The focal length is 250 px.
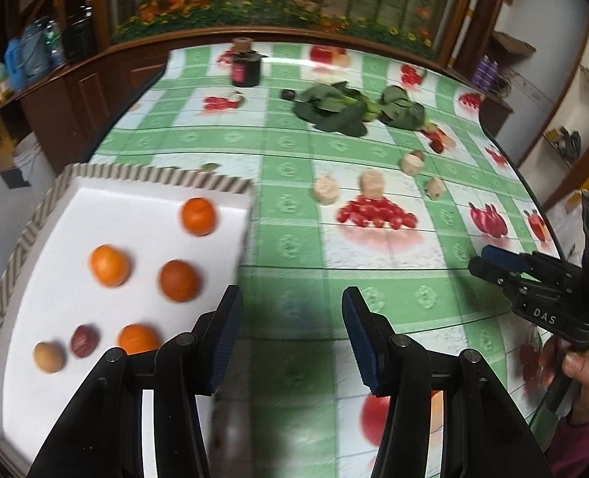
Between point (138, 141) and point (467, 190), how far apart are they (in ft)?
1.576

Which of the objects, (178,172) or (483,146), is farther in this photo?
(483,146)

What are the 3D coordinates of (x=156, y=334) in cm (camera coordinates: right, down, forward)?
(-10.1, 7.1, 15.5)

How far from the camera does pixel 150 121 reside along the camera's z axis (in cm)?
30.2

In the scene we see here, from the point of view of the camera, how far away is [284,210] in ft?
0.782

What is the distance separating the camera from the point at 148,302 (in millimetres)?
167

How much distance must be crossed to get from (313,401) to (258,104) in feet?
1.272

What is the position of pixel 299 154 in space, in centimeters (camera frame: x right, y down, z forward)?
(0.6, -10.0, 28.8)

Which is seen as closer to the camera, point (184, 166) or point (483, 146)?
point (184, 166)

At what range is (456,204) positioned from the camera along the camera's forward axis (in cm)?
28.6

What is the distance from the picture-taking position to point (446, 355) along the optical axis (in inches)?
2.78

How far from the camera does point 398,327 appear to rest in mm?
187

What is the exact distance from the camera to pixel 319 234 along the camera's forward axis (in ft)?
0.748

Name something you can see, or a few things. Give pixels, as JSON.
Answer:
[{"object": "tray", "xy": [27, 236]}]

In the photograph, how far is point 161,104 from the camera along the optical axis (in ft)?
1.089

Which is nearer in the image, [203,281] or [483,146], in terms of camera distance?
[203,281]

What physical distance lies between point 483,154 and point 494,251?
0.340 metres

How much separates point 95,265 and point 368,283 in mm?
224
